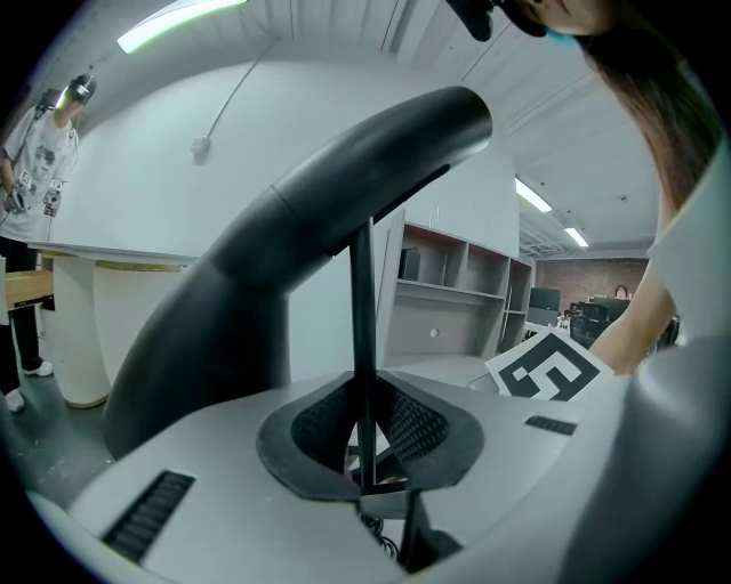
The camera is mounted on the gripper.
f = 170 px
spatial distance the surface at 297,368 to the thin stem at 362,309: 30 in
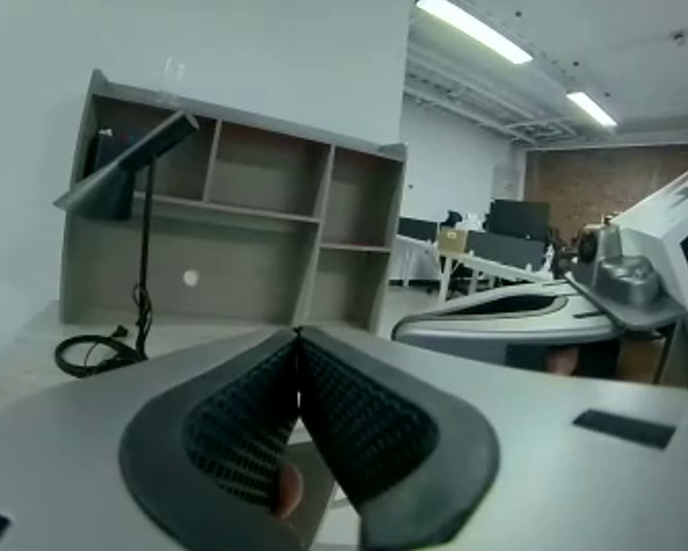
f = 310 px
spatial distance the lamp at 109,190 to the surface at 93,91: 11 in
